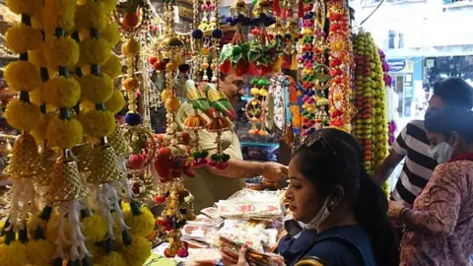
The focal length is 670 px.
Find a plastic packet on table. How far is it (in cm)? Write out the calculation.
Location: (249, 208)
Endpoints: (218, 207), (282, 209)
Span in the image = √((282 − 218)² + (209 − 207)²) = 64 px
Physical span ≈ 24.8 cm
Depth = focal length × physical span / span in the image = 670 × 24.8 / 64 = 259.6 cm
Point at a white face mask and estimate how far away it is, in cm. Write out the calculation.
Location: (320, 215)
Endpoints: (310, 228), (330, 199)
Span in the image = √((330 − 310)² + (228 − 199)²) = 35 px
Physical span ≈ 10.1 cm
Depth = focal length × physical span / span in the image = 670 × 10.1 / 35 = 193.3 cm
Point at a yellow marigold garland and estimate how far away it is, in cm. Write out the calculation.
Location: (22, 76)
Endpoints: (5, 69), (40, 83)
Span in the image = √((40 − 5)² + (83 − 69)²) = 38 px
Physical span ≈ 8.9 cm
Depth = focal length × physical span / span in the image = 670 × 8.9 / 38 = 156.9 cm
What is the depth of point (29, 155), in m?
1.614
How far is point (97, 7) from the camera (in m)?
1.624
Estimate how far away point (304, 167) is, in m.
1.965
